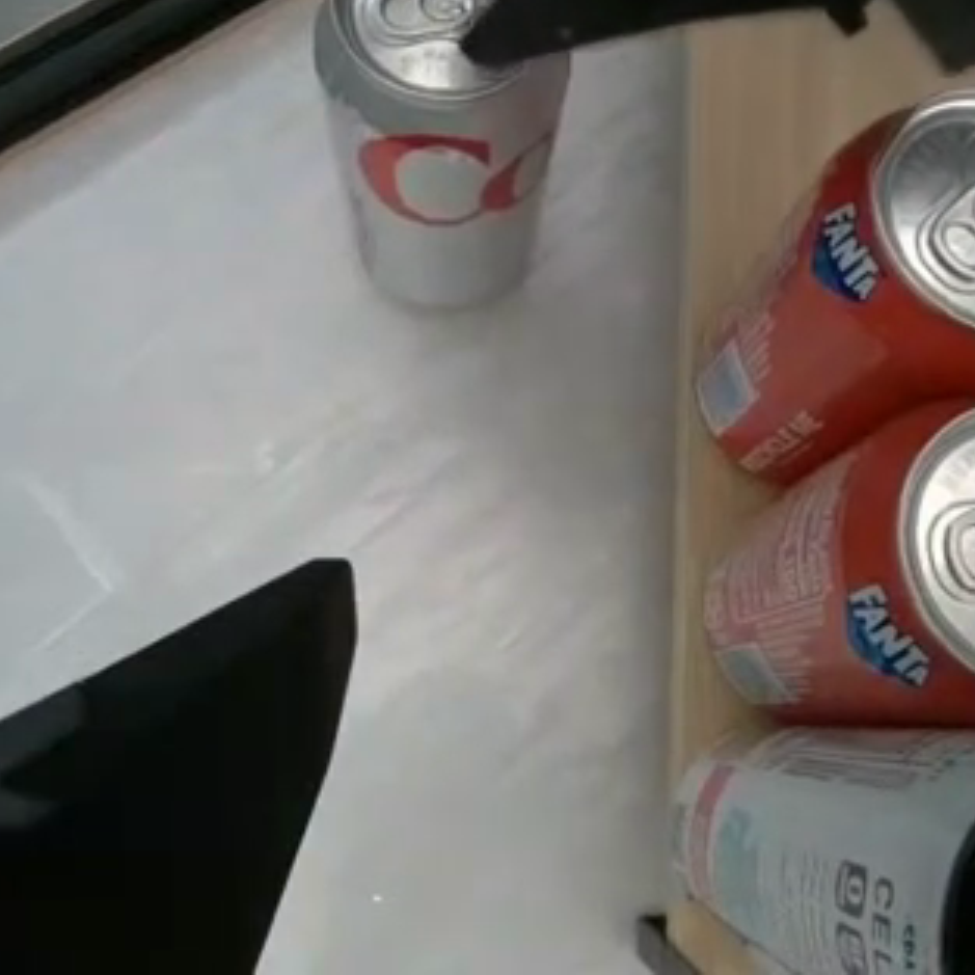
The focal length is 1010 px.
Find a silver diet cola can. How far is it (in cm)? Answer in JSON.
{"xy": [443, 123], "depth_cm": 24.2}
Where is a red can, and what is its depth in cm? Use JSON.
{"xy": [929, 294], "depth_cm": 19.2}
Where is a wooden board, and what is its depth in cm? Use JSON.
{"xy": [792, 82], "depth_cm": 34.4}
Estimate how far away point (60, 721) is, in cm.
6.9
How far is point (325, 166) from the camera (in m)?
0.357
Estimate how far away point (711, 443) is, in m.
0.304
